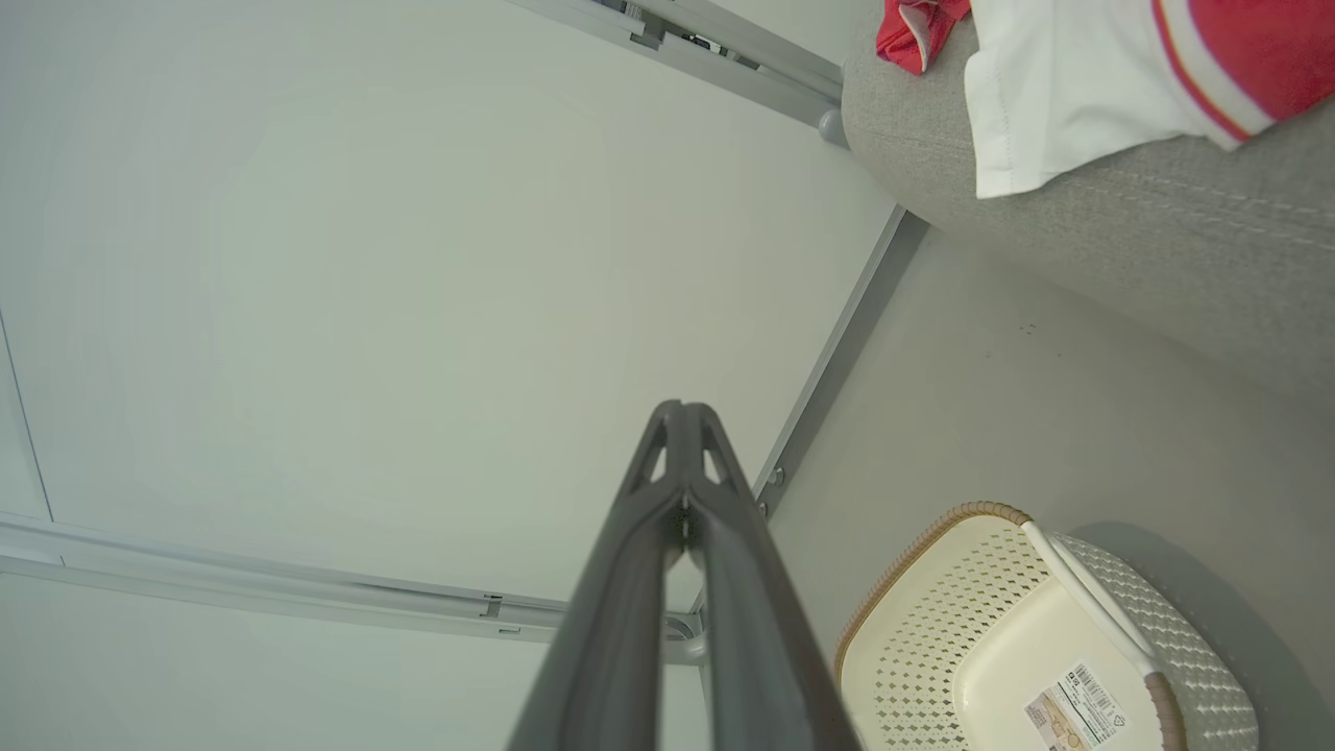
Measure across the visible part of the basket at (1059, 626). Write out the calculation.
Actual size ~ 27.3 cm
Endpoints: (847, 626), (1190, 626)
Size in the image = 1190 - 847 = 343 px
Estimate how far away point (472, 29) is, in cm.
58.7
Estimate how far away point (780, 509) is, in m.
1.00
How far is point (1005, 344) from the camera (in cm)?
60.0
